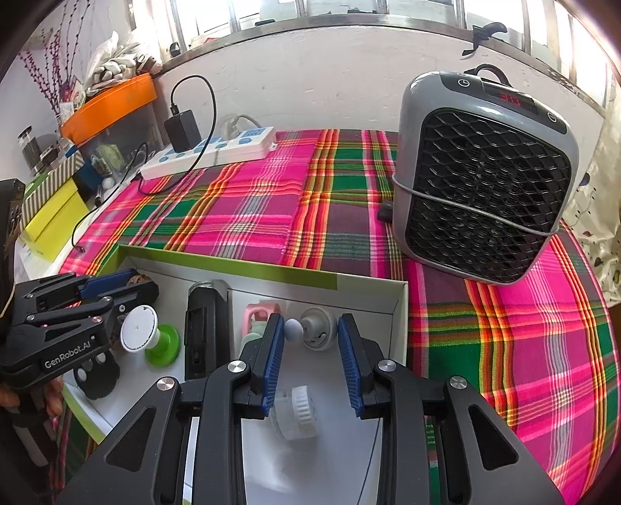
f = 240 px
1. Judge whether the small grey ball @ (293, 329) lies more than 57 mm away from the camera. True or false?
True.
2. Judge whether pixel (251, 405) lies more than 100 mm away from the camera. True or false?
False.
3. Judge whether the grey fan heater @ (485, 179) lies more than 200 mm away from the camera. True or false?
False.
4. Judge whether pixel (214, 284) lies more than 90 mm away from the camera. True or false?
True.
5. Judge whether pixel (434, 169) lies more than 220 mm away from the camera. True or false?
False.
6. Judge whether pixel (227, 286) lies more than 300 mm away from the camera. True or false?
False.
